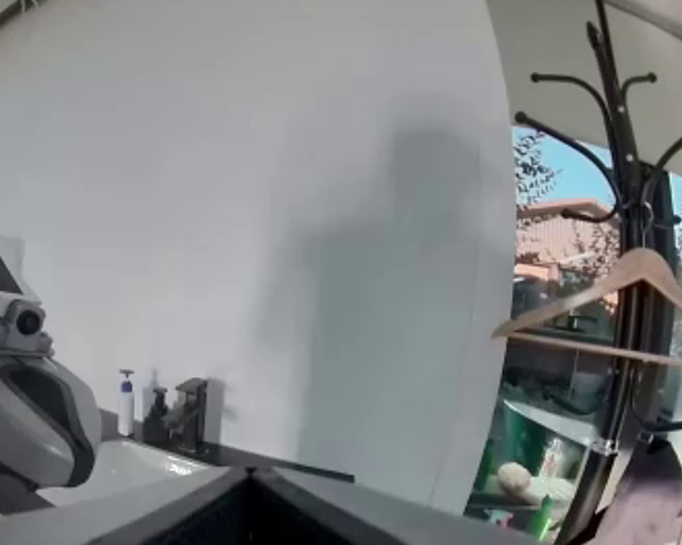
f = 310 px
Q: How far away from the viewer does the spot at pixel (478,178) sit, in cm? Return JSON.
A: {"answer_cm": 73.5}
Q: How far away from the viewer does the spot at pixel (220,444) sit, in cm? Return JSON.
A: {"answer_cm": 68.2}
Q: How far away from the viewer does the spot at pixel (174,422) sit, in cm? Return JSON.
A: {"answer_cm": 59.9}
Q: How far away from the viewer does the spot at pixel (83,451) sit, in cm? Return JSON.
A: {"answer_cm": 10.5}
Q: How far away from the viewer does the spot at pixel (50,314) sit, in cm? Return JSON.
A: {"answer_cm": 74.6}
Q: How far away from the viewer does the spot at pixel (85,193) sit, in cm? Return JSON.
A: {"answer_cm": 78.5}
